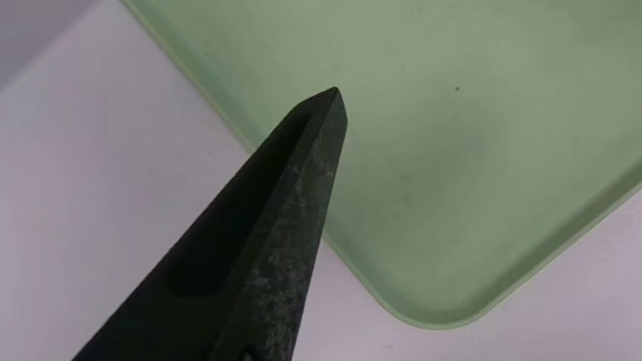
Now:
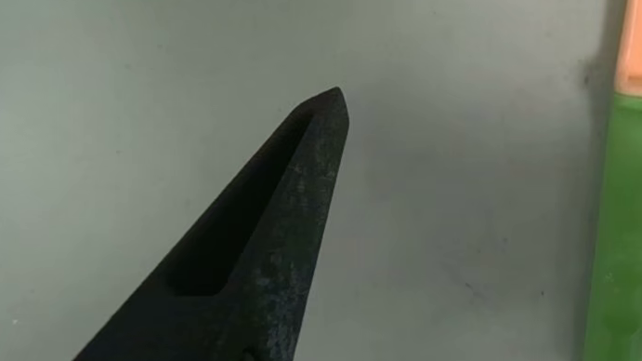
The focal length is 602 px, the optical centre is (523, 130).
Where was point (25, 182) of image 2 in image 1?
out of view
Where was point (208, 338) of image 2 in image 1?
on the gripper
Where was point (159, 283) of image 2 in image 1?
on the gripper
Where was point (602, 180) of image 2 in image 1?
out of view
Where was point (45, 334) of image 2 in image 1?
out of view
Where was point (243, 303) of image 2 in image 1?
on the gripper
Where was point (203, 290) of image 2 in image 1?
on the gripper
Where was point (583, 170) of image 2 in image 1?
out of view
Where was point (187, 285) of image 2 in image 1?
on the gripper
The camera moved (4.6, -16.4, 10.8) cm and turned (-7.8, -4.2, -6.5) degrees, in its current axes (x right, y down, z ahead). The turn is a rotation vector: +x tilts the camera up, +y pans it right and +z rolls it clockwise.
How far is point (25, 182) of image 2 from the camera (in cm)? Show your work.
In image 1: out of view, so can't triangulate
Depth ≈ 15.3 cm
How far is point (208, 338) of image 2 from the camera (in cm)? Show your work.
In image 1: it moves with the camera, so can't triangulate
Depth ≈ 6.8 cm
